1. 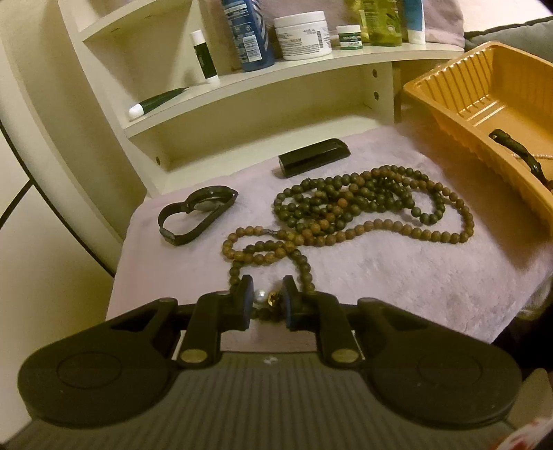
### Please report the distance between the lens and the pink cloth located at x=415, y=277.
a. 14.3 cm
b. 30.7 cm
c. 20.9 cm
a.

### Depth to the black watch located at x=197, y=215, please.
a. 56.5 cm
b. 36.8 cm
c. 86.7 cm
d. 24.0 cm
d.

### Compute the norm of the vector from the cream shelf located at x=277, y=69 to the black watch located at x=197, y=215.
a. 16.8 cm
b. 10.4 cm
a.

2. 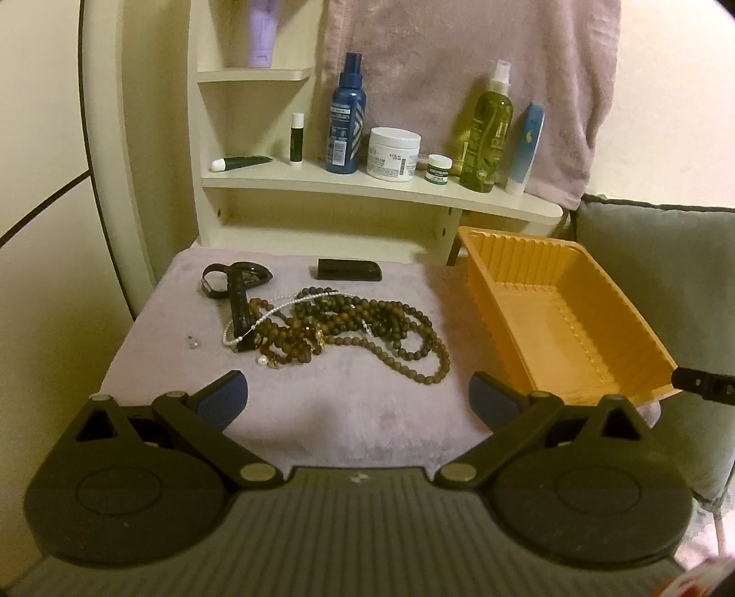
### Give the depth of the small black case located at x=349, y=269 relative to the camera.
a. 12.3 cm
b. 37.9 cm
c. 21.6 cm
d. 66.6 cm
b.

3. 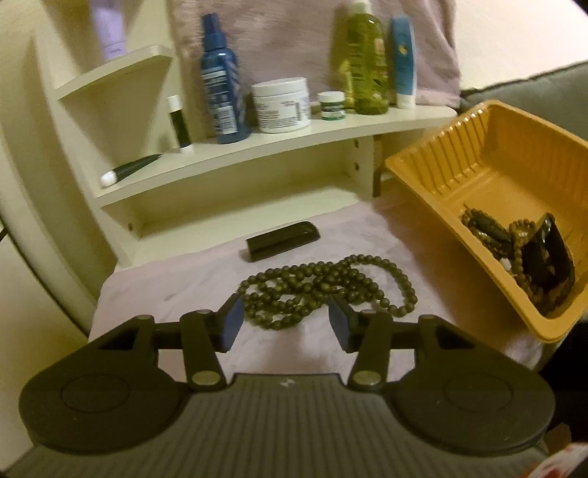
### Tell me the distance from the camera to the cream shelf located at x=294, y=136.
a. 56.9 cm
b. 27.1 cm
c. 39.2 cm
b.

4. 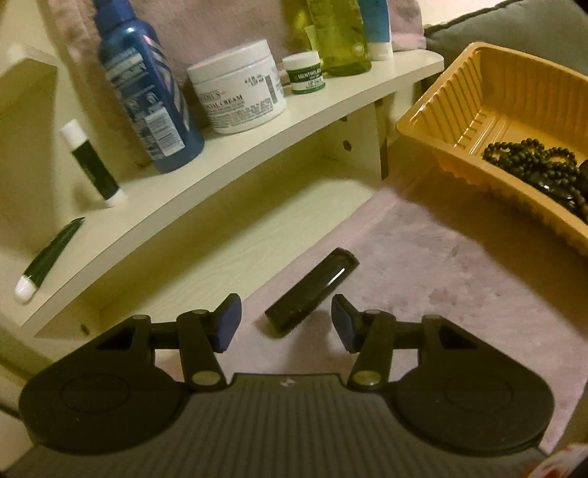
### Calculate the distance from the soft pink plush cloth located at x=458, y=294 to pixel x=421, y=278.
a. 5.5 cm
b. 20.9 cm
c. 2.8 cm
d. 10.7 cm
c.

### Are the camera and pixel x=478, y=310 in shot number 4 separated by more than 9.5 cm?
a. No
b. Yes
b.

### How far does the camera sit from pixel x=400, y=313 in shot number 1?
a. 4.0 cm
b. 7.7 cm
b.

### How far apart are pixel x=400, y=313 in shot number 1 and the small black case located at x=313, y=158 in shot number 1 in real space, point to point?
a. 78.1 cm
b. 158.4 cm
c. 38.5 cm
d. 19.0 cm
d.

